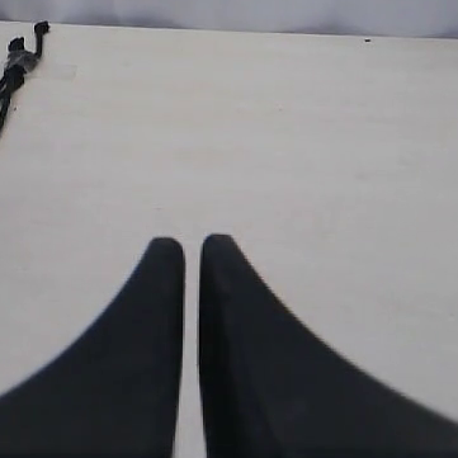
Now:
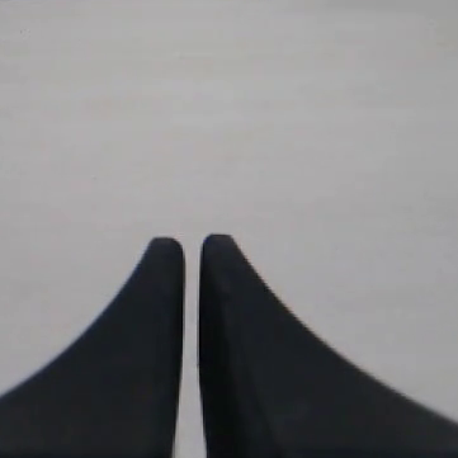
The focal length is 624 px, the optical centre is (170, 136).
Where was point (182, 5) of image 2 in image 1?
[285, 48]
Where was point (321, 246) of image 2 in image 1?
[410, 342]
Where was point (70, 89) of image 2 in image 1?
[172, 133]
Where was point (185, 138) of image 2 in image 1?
[281, 202]
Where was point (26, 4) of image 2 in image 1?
[134, 33]
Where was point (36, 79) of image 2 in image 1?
[140, 119]
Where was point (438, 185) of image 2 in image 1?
out of view
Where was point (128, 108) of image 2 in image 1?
[227, 161]
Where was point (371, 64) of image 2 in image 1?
out of view
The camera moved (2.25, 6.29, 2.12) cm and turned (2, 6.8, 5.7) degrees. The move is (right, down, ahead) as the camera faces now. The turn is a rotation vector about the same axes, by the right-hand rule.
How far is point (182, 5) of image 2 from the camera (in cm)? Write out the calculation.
Match in image 1: (285, 48)
Lens distortion: small
With the camera's turn undone = (285, 48) rotated by (-2, -6.8, -5.7) degrees = (201, 64)
Parallax in y = 64 - 5 = 59 px
Pixels from centre = 64 - 136 = -72 px
Depth = (focal length * move down - pixels from centre * move ahead) / parallax = (624 * 6.29 - (-72) * 2.12) / 59 = (3924.96 - (-152.64)) / 59 = 4077.6 / 59 = 69.1 cm
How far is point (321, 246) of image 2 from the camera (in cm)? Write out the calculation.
Match in image 1: (410, 342)
Lens distortion: small
With the camera's turn undone = (410, 342) rotated by (-2, -6.8, -5.7) degrees = (350, 337)
Parallax in y = 337 - 246 = 91 px
Pixels from centre = 337 - 136 = 201 px
Depth = (focal length * move down - pixels from centre * move ahead) / parallax = (624 * 6.29 - 201 * 2.12) / 91 = (3924.96 - 426.12) / 91 = 3498.84 / 91 = 38.4 cm
